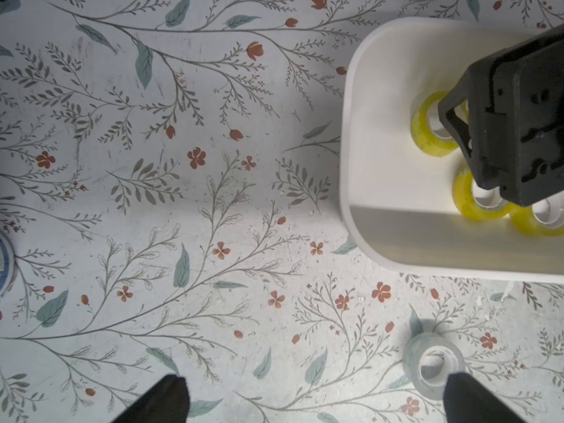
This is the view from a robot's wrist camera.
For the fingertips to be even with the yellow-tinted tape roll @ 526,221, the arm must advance 15.4 cm.
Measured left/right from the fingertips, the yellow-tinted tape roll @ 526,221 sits 18.6 cm to the right.
